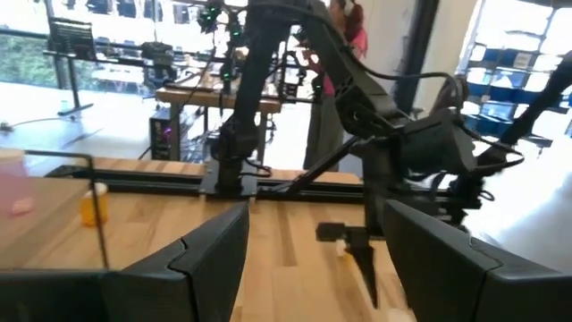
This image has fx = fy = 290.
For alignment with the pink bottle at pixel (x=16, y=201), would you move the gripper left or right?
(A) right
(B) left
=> B
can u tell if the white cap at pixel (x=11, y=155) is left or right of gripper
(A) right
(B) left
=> B
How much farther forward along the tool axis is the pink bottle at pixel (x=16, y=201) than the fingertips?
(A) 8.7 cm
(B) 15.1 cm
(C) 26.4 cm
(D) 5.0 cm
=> B
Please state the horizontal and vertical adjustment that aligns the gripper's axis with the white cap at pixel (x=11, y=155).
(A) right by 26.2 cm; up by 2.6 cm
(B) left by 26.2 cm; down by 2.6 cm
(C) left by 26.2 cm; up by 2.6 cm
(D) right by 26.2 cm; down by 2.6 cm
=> B
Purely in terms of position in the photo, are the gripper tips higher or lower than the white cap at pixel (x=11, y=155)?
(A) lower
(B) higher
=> A
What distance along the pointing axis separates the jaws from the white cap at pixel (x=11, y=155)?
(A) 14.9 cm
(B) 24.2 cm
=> A
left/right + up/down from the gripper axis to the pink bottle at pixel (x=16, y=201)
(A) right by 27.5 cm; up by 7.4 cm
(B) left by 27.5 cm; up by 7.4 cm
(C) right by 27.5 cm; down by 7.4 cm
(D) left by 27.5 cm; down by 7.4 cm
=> D
